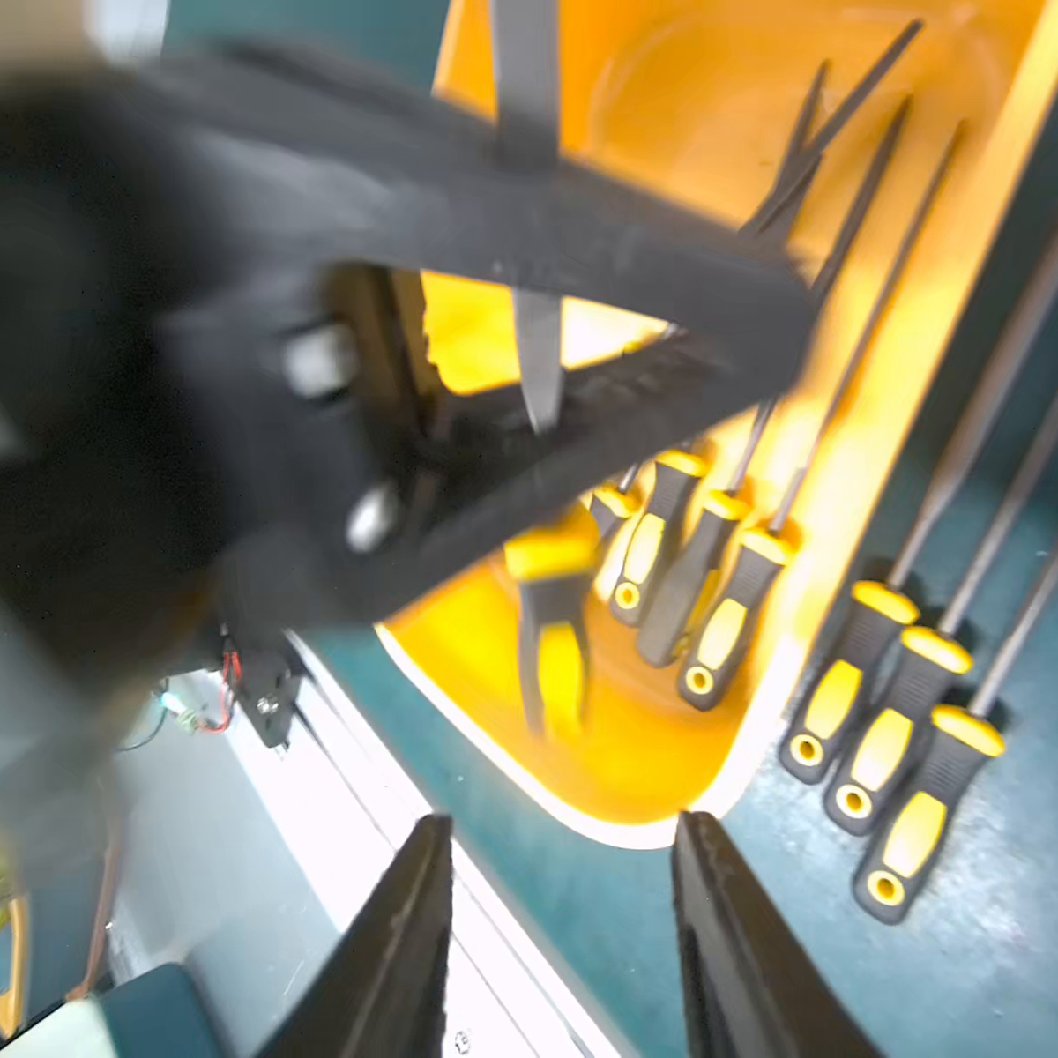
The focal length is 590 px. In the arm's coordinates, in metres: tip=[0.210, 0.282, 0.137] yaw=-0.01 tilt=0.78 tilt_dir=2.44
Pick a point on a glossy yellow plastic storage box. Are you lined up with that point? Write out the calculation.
Glossy yellow plastic storage box: pixel (688, 78)
Going straight down, the gripper lands at: (773, 691)
Error right in the picture ≈ -0.027 m
Error up in the picture ≈ 0.197 m
Picture right, in the arm's axes = (cos(yaw), sin(yaw)) = (cos(-0.01), sin(-0.01)) = (1.000, -0.010)
Picture up, in the arm's axes = (-sin(yaw), cos(yaw)) = (0.010, 1.000)
Move = error right × picture right + error up × picture up = -0.027 × (1.000, -0.010) + 0.197 × (0.010, 1.000) = (-0.025, 0.197) m
Target = tip + move = (0.210, 0.282) + (-0.025, 0.197) = (0.185, 0.479) m
Distance to move = √((-0.025)² + 0.197²) = 0.199 m
Lined up (within 0.02 m)? 0.199 ≥ 0.02, so no
